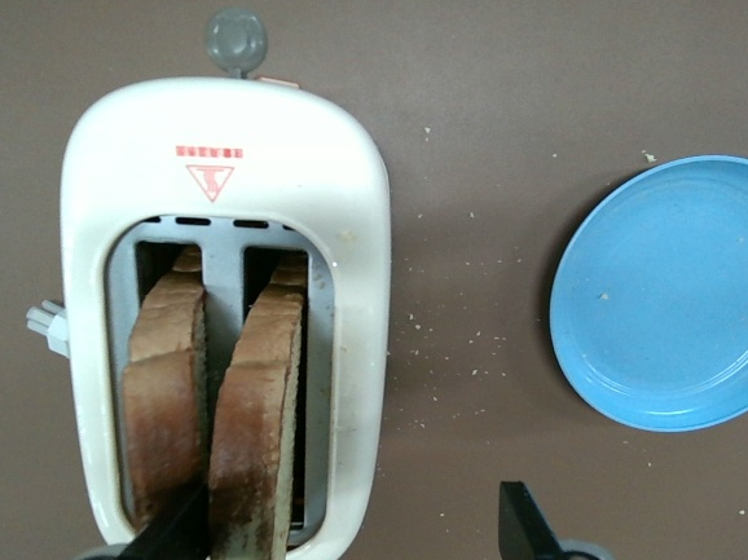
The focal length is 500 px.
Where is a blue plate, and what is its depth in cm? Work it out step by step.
Location: (674, 301)
Edges: (673, 162), (673, 430)
Apparent size = 430 - 162 = 268 px
Real size ≈ 19.4 cm
Depth = focal length * real size / apparent size = 500 * 19.4 / 268 = 36.2 cm
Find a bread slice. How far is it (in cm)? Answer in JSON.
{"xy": [251, 450], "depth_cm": 14.0}
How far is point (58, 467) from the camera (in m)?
0.39
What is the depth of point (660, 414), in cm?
37.4
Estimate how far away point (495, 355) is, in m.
0.38
